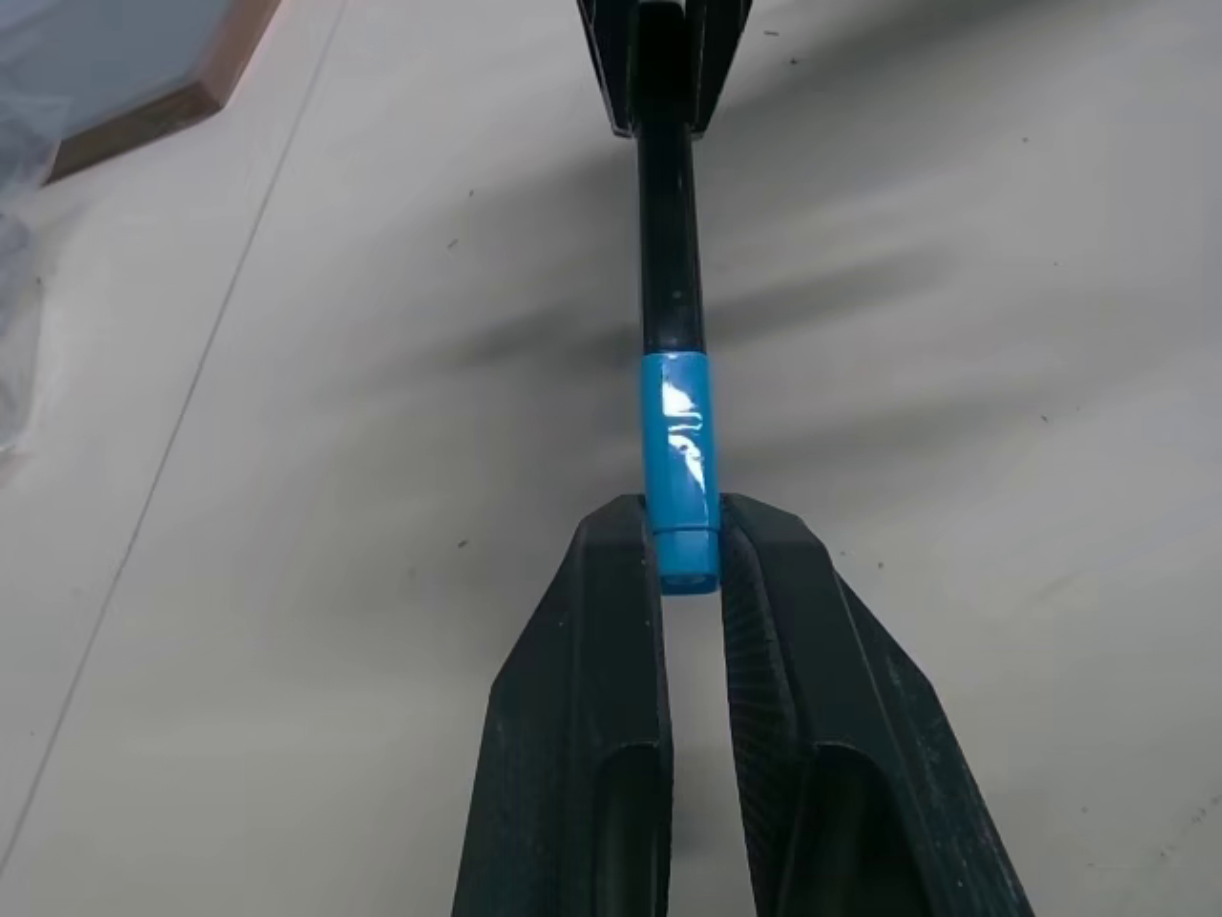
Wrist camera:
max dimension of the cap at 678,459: 0.033 m
